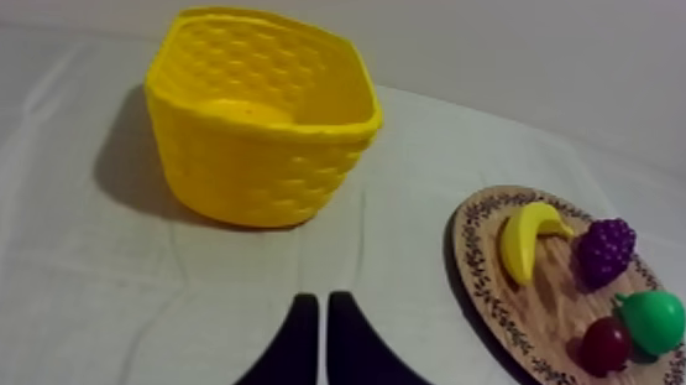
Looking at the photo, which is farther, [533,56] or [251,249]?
[533,56]

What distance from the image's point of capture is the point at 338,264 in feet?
1.32

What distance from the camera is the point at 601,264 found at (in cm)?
46.4

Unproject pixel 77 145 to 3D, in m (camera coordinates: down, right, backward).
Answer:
(-0.047, -0.256, -0.409)

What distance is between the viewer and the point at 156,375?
10.61 inches

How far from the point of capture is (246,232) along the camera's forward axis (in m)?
0.40

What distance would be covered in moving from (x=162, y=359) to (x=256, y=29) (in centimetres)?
36.1

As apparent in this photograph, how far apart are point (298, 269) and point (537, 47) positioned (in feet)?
1.85

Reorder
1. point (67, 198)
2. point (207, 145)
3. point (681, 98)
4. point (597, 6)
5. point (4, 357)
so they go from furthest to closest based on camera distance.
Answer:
point (681, 98) → point (597, 6) → point (67, 198) → point (207, 145) → point (4, 357)

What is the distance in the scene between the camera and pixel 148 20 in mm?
597

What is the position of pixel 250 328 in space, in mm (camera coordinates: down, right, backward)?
(96, -65, -323)

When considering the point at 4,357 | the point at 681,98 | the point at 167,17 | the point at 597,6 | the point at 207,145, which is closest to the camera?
the point at 4,357

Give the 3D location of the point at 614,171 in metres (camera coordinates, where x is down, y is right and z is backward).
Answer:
(-0.043, 0.516, -0.800)

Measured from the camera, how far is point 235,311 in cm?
33.0

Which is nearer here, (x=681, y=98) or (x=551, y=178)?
(x=551, y=178)

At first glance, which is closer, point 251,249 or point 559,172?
point 251,249

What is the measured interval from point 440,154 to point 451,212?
0.391 ft

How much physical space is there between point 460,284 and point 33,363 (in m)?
0.36

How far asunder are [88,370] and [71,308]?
0.05 metres

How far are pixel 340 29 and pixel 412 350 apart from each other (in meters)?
0.47

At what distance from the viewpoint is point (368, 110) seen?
394 mm

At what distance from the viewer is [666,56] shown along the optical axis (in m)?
0.74

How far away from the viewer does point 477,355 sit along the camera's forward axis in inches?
14.54
